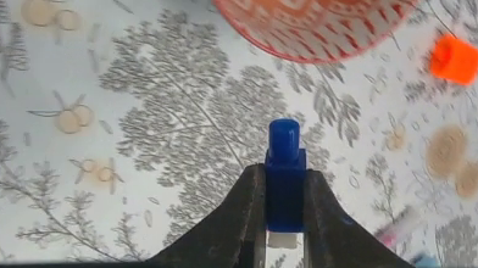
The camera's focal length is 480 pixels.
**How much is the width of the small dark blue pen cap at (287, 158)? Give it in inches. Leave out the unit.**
0.4

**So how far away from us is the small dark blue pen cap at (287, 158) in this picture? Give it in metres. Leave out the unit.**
0.138

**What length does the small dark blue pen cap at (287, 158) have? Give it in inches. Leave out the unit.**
1.3

